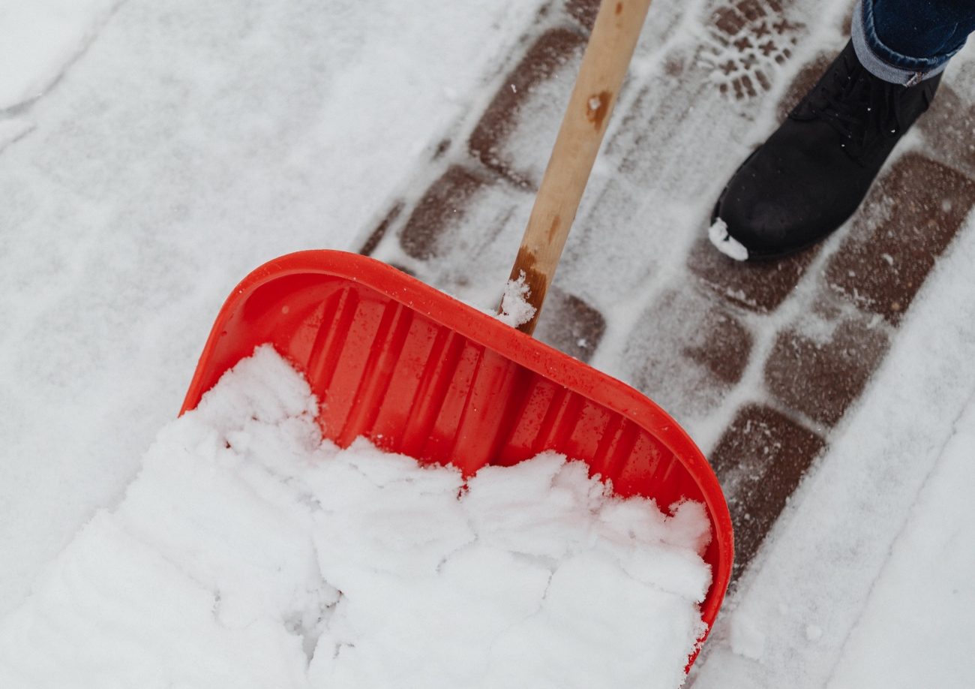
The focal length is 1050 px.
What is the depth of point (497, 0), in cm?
95.6
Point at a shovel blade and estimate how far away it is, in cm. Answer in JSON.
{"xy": [454, 383], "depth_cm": 78.6}
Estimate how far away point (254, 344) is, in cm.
78.9
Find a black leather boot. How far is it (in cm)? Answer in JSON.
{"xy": [817, 162], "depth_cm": 90.3}
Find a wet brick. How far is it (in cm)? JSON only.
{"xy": [760, 472], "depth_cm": 88.1}
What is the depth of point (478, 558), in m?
0.752
